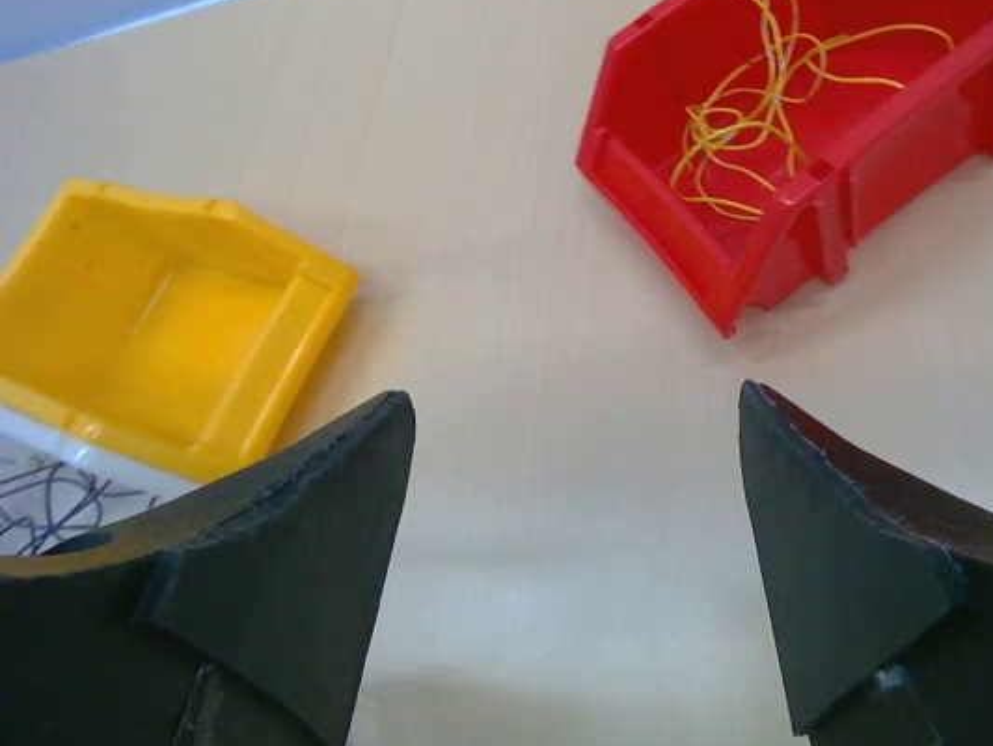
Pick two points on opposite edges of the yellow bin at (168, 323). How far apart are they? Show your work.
Physical size ≈ 13.0 cm
Edges: (80, 466), (223, 202)
Apparent size = √((223 - 80)² + (466 - 202)²) = 300 px
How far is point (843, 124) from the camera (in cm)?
34.2
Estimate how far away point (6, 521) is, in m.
0.38
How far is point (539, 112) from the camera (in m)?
0.42
